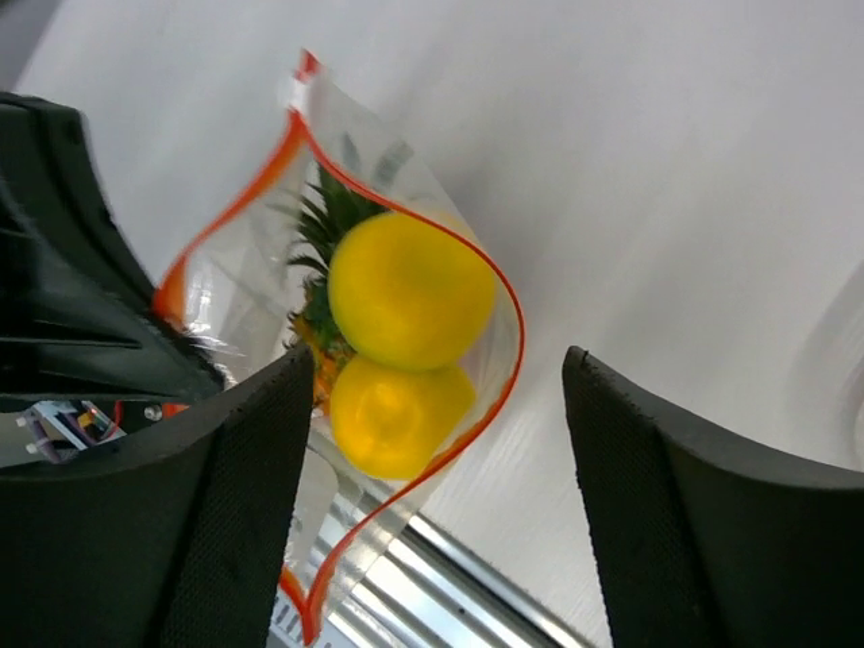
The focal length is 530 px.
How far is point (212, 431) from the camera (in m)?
0.10
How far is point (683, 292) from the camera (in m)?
0.37
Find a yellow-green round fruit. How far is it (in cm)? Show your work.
Location: (412, 293)
Edges: (332, 258), (480, 332)
Size in pixels = sqrt((480 - 332)^2 + (332 - 258)^2) = 165 px
True size: about 8.1 cm
Depth = focal length * true size / size in pixels = 530 * 8.1 / 165 = 26.0 cm
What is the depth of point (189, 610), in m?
0.08
